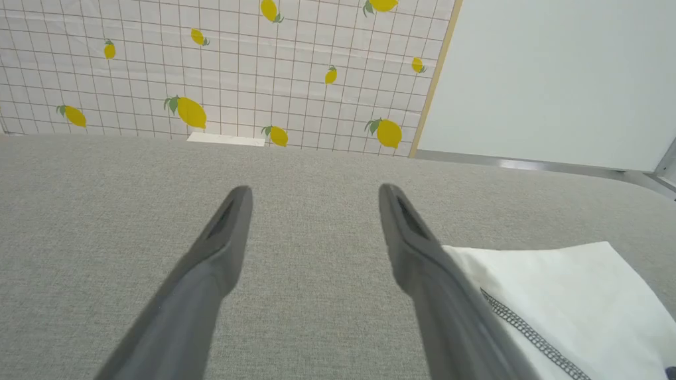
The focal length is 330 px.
- what is distance of the spot at (205, 117) to the camera
Options: 135 cm | 92 cm
- 92 cm
- Depth-wise, which is further back, the spot at (557, 379) or the spot at (559, 93)?
Options: the spot at (557, 379) | the spot at (559, 93)
- the spot at (559, 93)
- Work out how far the spot at (136, 296) is from the camera's viewpoint.
Options: 22 cm | 12 cm
- 22 cm
- I want to know how far the spot at (470, 304) is from the camera.
Options: 7 cm | 10 cm | 14 cm | 5 cm
- 7 cm
- camera to the spot at (592, 317) distance pls
Options: 40 cm | 28 cm
- 28 cm
